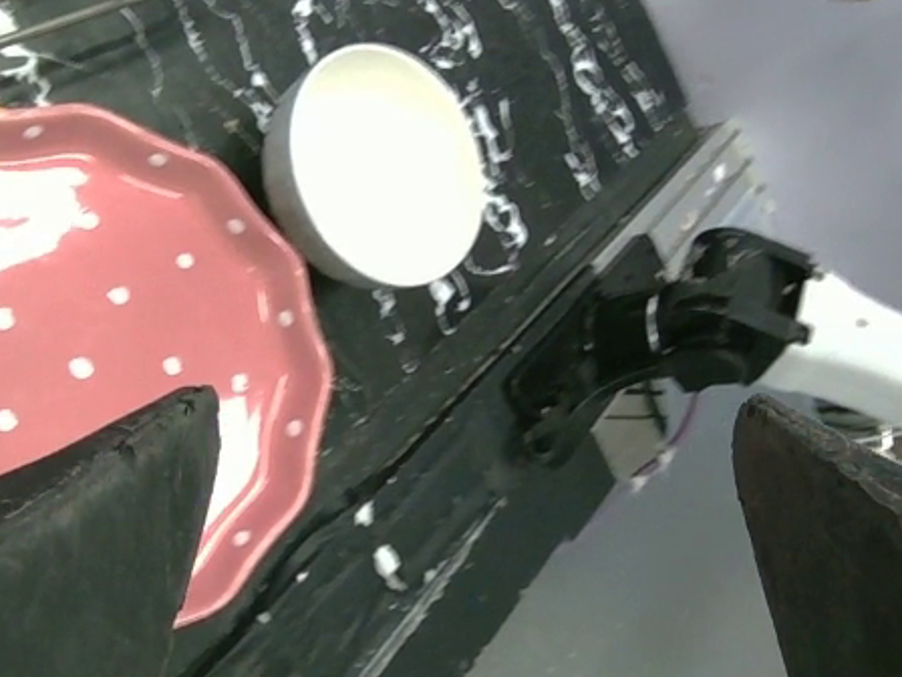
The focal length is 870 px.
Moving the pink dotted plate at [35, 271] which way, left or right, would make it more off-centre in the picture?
left
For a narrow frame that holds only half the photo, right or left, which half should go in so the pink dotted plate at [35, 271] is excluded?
right
